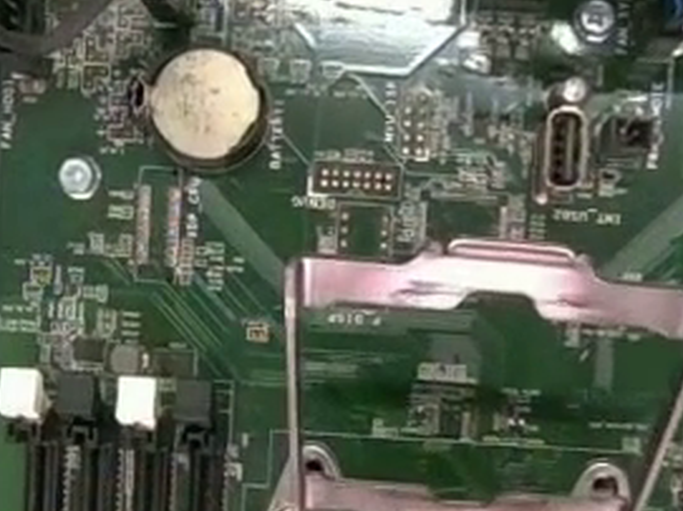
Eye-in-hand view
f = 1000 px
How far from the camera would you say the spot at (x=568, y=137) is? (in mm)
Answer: Estimated at 180 mm.
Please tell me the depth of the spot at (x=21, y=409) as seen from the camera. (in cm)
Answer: Somewhere near 17.5 cm.
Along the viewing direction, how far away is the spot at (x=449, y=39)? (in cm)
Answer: 19.5 cm or so.
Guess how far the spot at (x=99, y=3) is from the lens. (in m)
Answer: 0.182 m or so.
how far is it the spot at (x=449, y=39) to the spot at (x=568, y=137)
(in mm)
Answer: roughly 32 mm
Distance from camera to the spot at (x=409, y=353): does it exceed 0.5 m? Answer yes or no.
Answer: no
